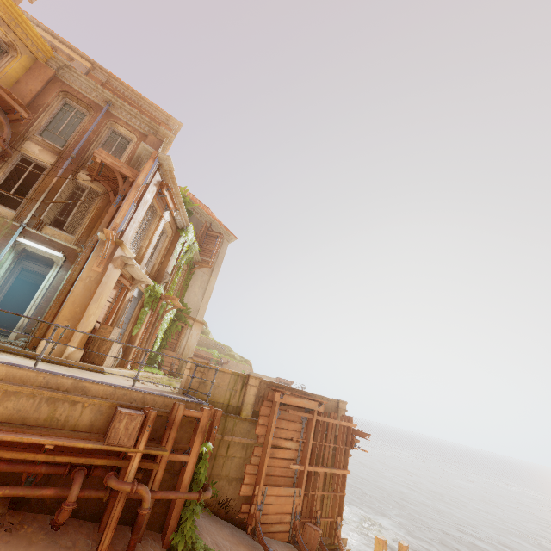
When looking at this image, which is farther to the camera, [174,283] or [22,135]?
[174,283]

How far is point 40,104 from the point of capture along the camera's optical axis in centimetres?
1311

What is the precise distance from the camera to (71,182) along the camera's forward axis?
1331 cm

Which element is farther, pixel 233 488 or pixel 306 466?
pixel 306 466

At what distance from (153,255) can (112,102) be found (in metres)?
8.50

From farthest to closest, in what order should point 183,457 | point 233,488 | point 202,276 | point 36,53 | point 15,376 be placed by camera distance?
point 202,276 > point 36,53 > point 233,488 > point 183,457 > point 15,376

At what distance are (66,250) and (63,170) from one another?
152 inches

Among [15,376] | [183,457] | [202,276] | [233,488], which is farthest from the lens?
[202,276]

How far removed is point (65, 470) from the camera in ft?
18.3

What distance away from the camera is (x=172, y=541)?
20.4ft

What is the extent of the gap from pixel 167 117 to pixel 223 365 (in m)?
24.2

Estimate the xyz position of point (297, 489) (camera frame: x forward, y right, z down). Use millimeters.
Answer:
(10438, 832, 8105)

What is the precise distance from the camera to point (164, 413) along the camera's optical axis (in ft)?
22.8

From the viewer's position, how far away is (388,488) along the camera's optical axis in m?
40.0

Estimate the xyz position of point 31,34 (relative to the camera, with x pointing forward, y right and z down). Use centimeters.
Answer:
(1259, -1116, -1104)

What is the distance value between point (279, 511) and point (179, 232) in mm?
14641

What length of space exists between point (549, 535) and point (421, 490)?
49.3 feet

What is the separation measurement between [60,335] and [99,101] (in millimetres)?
12993

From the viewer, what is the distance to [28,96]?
41.7 ft

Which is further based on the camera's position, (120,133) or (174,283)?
(174,283)

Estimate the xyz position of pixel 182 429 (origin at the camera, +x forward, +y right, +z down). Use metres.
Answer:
(7.15, -2.42, 3.99)

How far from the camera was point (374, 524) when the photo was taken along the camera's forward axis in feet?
75.8

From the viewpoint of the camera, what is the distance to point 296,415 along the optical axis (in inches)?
448
